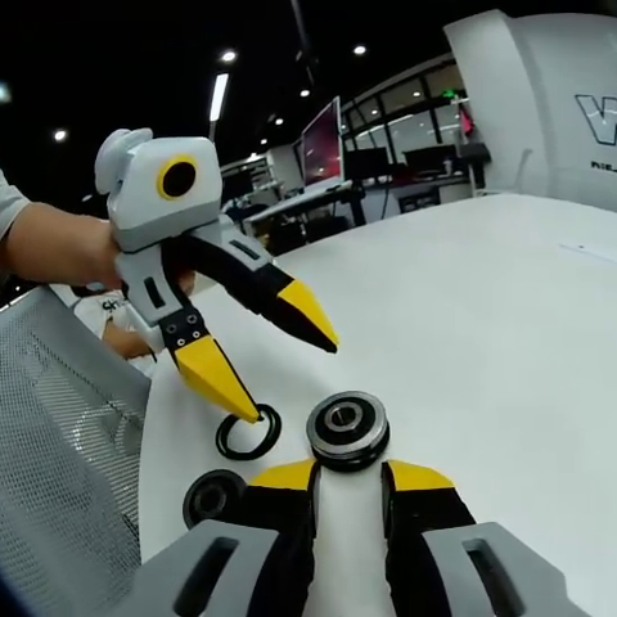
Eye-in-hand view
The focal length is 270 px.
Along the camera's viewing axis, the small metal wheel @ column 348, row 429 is five inches out.
